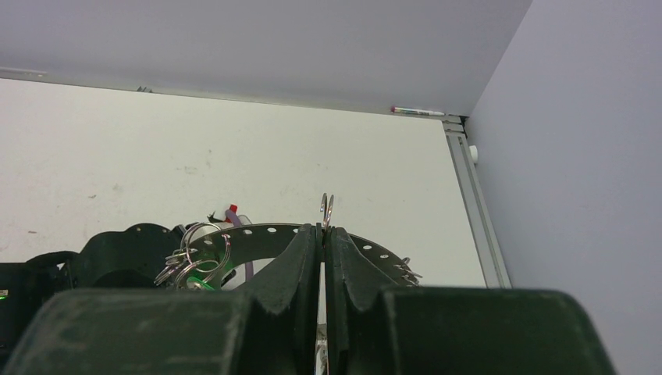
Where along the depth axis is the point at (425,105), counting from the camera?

0.801 meters

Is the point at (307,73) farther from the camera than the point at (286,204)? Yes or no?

yes

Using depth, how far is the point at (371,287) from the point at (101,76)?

0.902 meters

